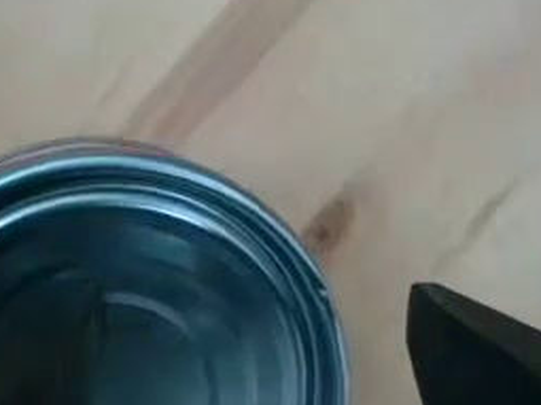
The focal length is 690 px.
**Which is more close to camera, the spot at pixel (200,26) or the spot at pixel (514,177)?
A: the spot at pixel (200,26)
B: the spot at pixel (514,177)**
A

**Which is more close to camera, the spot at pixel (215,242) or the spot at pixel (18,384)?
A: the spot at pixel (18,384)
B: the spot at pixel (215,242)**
A

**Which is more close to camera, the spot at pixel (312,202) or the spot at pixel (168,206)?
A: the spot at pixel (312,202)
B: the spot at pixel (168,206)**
B

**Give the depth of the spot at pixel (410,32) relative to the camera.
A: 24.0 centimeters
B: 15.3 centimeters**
B

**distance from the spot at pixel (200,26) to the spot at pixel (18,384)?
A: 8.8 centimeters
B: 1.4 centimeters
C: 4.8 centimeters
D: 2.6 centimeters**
A

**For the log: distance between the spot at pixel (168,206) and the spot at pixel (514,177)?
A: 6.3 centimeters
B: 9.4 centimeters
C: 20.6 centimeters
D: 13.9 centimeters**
B

